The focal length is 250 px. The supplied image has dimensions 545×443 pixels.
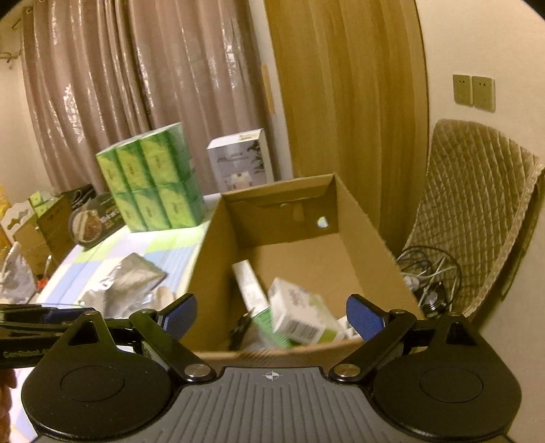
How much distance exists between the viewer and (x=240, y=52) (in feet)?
3.882

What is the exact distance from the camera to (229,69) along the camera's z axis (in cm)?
123.5

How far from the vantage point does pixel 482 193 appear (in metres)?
0.460

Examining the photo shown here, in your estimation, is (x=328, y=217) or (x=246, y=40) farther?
(x=246, y=40)

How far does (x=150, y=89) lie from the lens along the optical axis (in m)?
1.250

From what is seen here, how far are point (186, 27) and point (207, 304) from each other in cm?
158.4

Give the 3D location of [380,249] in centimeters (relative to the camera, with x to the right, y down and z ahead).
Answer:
(11.8, 1.5, 25.9)

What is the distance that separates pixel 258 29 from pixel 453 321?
1.539 meters

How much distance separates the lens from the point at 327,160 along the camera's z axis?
2.505ft

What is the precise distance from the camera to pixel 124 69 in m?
1.136

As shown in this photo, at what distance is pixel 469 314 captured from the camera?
0.496m

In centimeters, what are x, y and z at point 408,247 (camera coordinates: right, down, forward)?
(50.1, 4.2, 83.9)

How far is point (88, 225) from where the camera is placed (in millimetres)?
642

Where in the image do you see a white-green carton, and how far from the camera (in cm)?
[300,317], 25.0 cm

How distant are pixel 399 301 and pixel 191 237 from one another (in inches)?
19.83

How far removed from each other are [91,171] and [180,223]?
4.601 ft

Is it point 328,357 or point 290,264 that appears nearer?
point 328,357

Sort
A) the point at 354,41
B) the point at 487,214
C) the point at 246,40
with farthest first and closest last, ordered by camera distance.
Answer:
1. the point at 246,40
2. the point at 354,41
3. the point at 487,214
